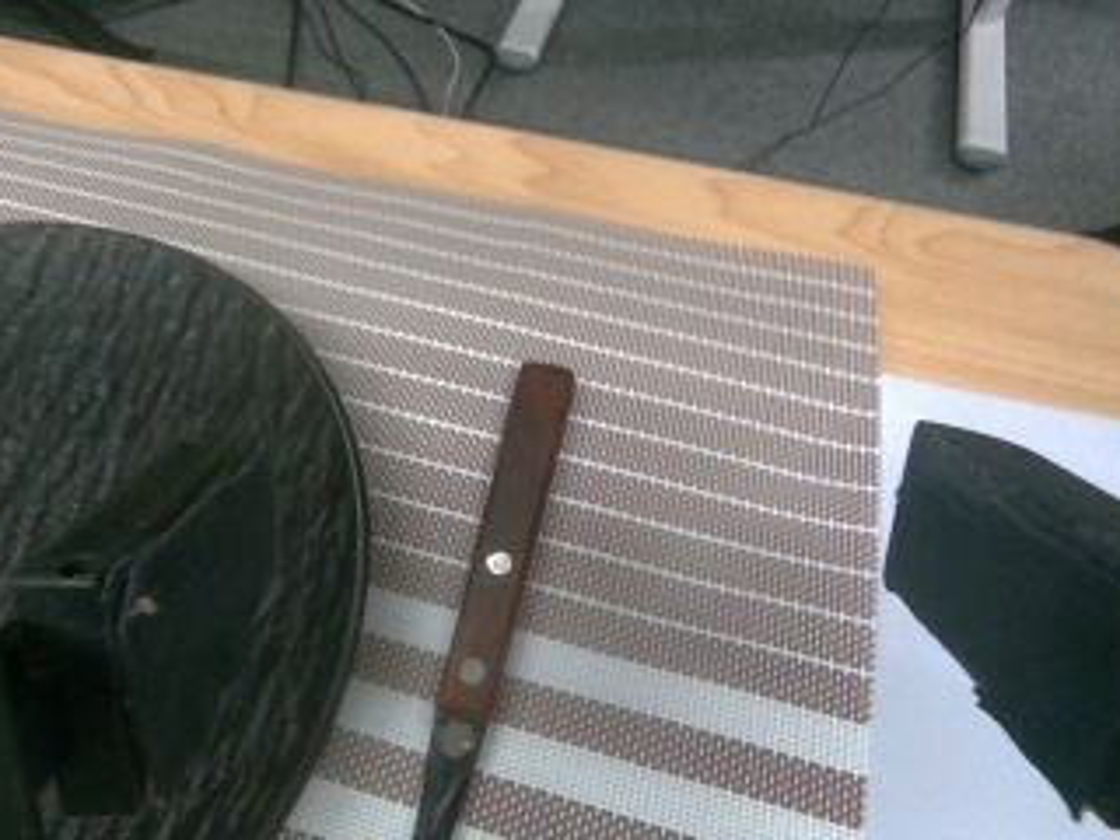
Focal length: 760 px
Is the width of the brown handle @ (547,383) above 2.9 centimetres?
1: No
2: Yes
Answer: 1
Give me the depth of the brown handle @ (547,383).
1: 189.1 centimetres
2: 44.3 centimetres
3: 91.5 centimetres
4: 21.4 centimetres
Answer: 4
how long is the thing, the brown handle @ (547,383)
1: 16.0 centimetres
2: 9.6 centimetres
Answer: 2
